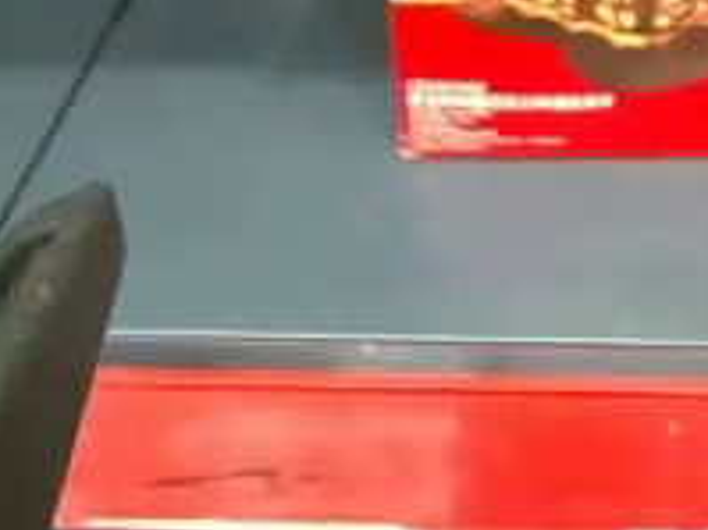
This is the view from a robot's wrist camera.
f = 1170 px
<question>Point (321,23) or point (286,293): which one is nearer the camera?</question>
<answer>Point (286,293)</answer>
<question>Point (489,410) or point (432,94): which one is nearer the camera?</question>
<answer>Point (489,410)</answer>
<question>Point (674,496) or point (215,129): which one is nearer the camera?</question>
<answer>Point (674,496)</answer>
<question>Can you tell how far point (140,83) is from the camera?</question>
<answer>0.375 meters</answer>
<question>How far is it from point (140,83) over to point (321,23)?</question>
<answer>0.064 meters</answer>
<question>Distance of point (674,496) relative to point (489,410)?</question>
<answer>0.050 meters</answer>
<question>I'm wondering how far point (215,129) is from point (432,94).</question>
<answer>0.072 meters</answer>
